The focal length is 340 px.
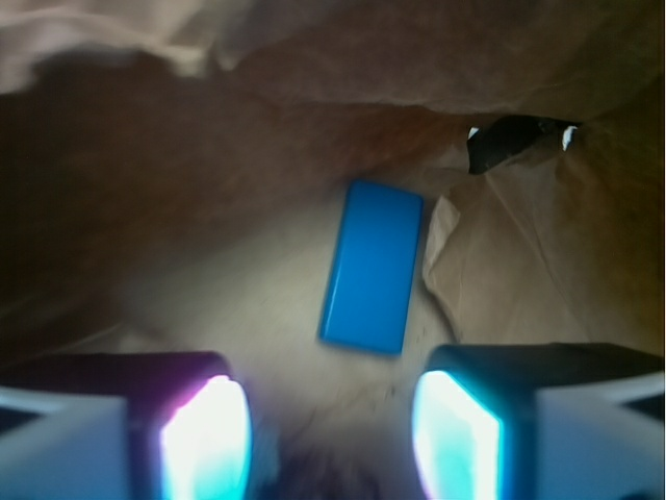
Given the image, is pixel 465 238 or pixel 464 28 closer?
pixel 464 28

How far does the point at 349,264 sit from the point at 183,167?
0.065 metres

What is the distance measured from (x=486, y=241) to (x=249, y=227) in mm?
99

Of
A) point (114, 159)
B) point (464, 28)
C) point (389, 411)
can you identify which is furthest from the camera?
point (389, 411)

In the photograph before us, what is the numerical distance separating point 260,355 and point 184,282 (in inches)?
1.63

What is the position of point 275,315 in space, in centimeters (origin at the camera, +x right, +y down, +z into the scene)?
(-1.6, 2.4, 13.5)

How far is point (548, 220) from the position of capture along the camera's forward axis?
0.137 meters

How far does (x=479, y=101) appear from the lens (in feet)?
0.308

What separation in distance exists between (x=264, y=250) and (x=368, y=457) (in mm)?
86

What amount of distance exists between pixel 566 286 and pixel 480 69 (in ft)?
0.330

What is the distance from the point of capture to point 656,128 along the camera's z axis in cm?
8.6

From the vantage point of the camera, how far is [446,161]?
151 mm

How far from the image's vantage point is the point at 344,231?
129 millimetres

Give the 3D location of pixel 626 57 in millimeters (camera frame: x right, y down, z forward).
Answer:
(73, -46, 71)

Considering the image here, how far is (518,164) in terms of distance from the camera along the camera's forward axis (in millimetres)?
140

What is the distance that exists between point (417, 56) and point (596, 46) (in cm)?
4.1

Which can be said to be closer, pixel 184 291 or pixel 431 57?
pixel 431 57

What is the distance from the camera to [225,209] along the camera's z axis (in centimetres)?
13.3

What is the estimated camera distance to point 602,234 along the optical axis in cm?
12.6

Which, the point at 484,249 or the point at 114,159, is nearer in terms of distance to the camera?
the point at 114,159

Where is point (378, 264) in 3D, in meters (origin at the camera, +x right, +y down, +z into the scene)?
(0.022, 0.003, 0.125)

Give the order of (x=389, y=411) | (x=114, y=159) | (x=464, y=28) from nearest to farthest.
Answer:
(x=464, y=28) → (x=114, y=159) → (x=389, y=411)

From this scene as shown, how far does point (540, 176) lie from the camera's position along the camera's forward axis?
0.445 feet
